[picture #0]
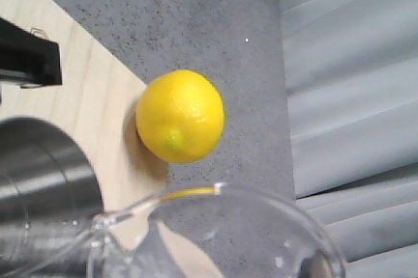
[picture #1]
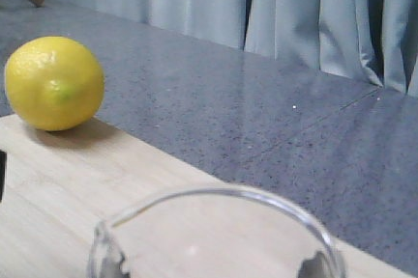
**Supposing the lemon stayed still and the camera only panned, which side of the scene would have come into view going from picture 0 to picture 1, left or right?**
right

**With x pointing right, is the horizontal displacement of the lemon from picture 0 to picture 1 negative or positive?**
negative

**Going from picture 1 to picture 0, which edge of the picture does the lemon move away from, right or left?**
left

